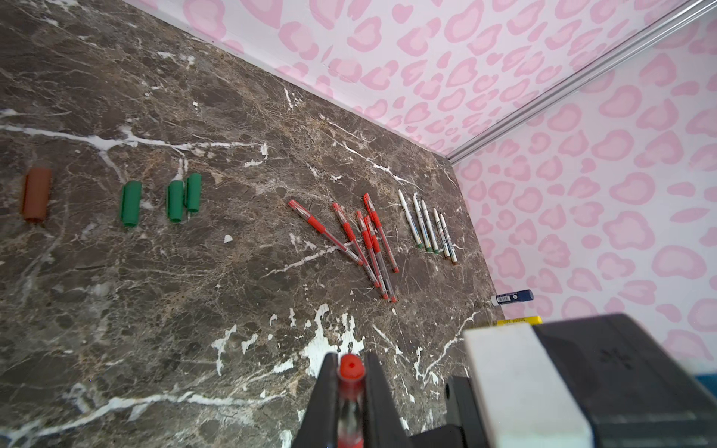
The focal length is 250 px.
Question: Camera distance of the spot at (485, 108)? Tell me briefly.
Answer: The depth of the spot at (485, 108) is 0.707 meters.

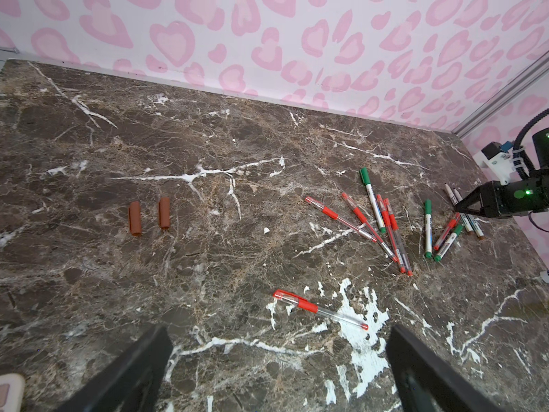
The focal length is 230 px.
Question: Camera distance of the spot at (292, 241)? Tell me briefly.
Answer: The depth of the spot at (292, 241) is 0.370 meters.

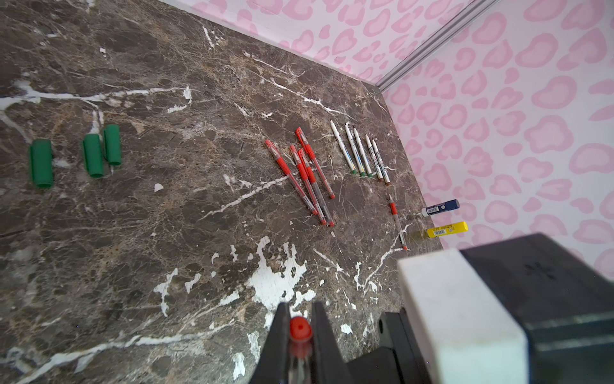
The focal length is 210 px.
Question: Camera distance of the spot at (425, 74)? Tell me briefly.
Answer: The depth of the spot at (425, 74) is 0.723 meters.

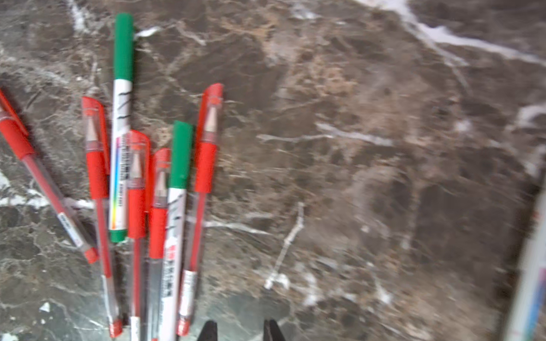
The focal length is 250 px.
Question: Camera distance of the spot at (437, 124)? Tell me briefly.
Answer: The depth of the spot at (437, 124) is 0.167 meters.

